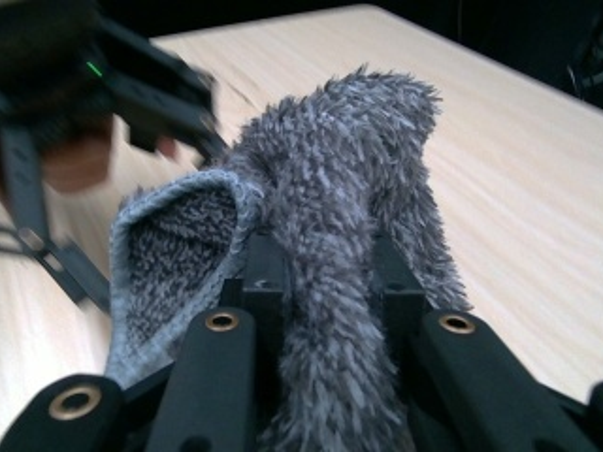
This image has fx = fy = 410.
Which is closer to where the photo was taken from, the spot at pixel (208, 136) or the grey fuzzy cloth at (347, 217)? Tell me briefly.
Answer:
It looks like the grey fuzzy cloth at (347, 217) is nearer.
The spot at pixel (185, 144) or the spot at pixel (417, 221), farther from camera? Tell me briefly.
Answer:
The spot at pixel (185, 144), by depth.
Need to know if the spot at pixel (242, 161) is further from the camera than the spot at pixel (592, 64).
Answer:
No
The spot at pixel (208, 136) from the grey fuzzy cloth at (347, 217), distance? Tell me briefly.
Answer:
I get 11 centimetres.
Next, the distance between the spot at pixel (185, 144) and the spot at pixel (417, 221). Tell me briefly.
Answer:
It comes to 12 centimetres.
